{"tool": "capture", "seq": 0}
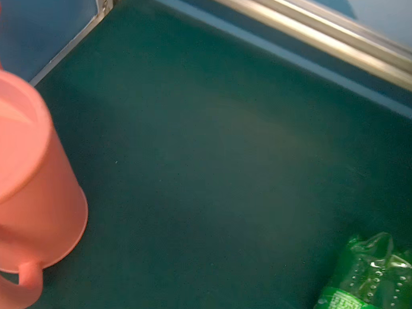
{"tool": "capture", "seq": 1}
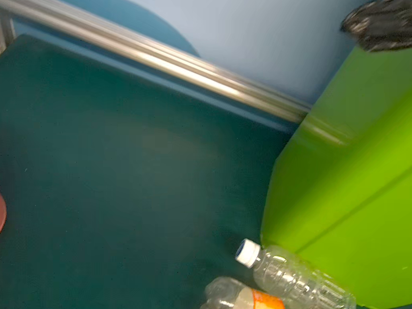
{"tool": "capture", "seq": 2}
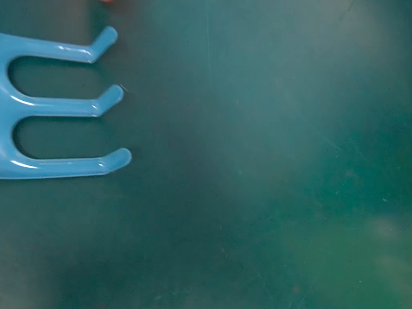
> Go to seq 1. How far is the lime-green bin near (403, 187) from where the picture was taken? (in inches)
9.9 inches
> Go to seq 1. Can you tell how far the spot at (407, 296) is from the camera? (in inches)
14.0 inches
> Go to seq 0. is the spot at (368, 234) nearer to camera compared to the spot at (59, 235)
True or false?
False
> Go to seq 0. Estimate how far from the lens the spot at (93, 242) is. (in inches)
9.3 inches
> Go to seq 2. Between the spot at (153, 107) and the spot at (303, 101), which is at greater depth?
The spot at (303, 101)
